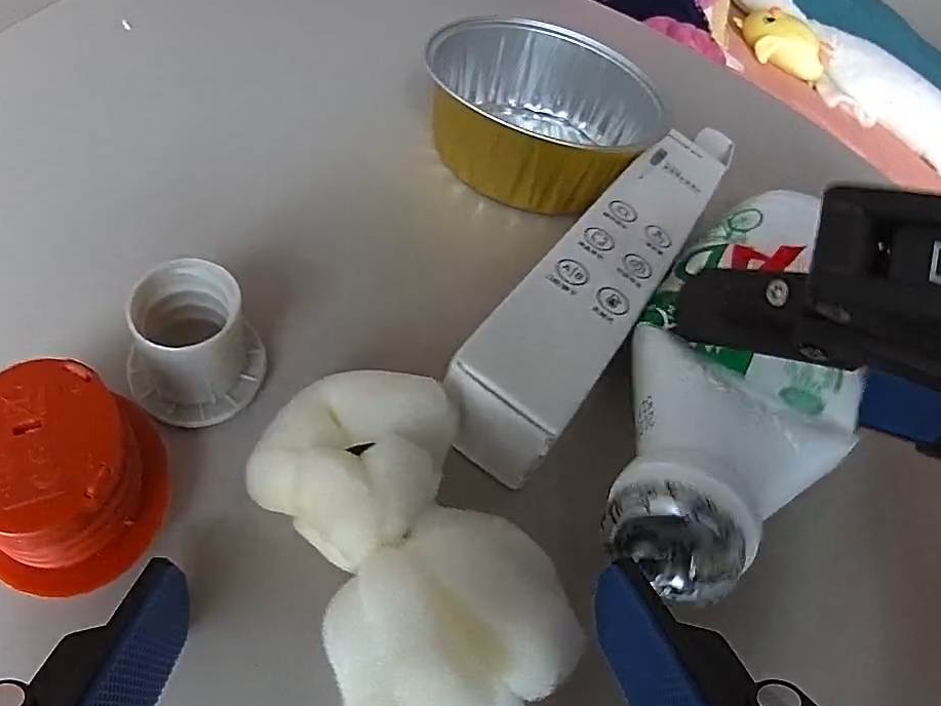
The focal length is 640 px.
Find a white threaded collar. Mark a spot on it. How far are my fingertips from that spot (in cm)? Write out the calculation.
Where the fingertips would meet: pixel (395, 588), depth ≈ 13.1 cm
White threaded collar: pixel (194, 354), depth ≈ 11.9 cm
Ahead = object depth - fingertip depth = 11.9 - 13.1 = -1.2 cm
Right of the fingertips ≈ -3.9 cm
Down from the fingertips ≈ -4.8 cm
Total distance = √(ahead² + right² + down²) = √((-1.2)² + (-3.9)² + (-4.8)²) = 6.3 cm
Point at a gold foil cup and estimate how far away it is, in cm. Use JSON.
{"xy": [543, 113], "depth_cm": 21.2}
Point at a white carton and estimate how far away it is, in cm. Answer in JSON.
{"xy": [584, 313], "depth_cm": 13.7}
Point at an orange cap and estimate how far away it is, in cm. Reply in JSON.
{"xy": [50, 472], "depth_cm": 9.4}
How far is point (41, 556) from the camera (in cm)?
9.7
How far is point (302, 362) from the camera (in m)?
0.151
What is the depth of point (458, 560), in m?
0.106
